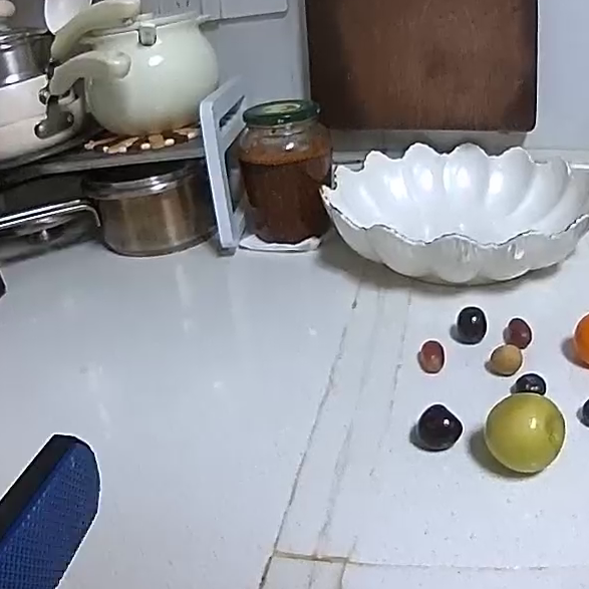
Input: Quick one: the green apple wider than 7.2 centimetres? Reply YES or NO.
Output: NO
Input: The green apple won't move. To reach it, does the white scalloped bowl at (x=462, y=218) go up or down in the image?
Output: down
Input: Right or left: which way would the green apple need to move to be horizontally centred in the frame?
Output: left
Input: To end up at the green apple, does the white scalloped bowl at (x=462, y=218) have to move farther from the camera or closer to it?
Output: closer
